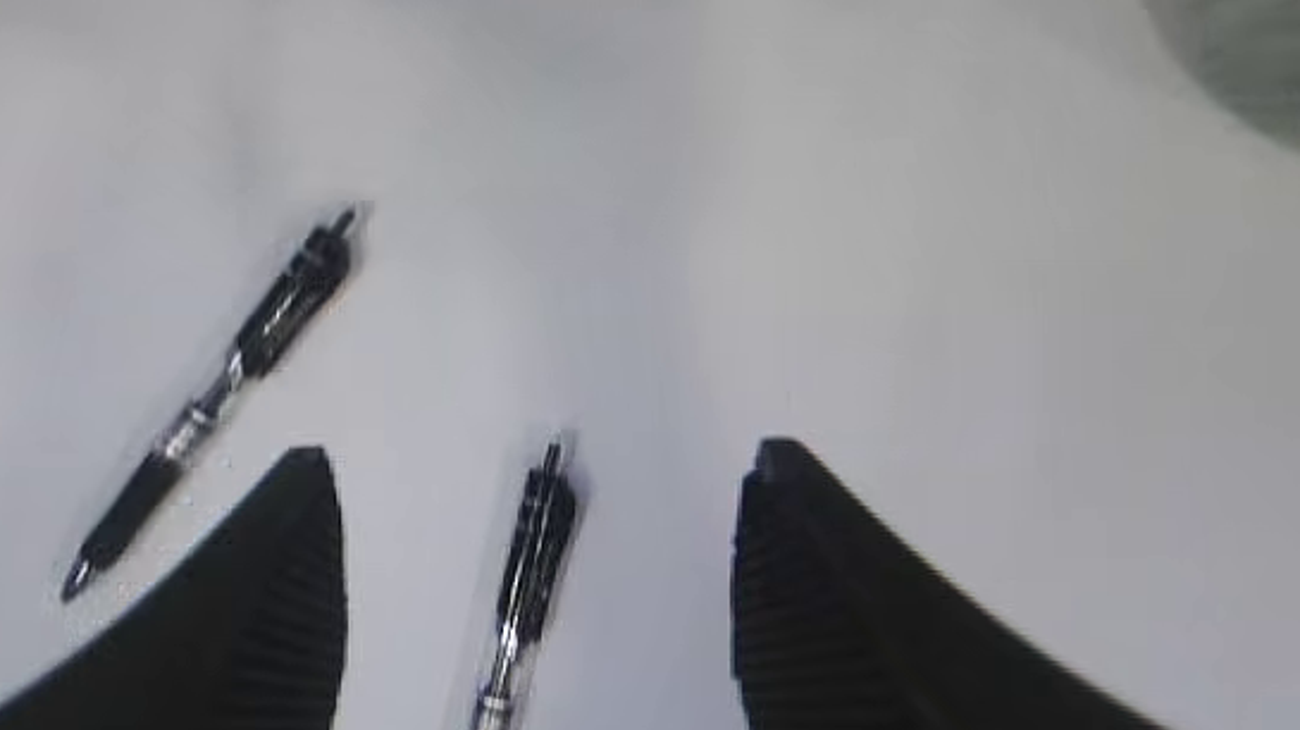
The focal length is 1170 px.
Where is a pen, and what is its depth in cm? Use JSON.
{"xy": [316, 270], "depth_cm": 34.3}
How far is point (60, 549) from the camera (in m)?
0.36
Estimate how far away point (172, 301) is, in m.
0.36
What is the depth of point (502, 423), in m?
0.34
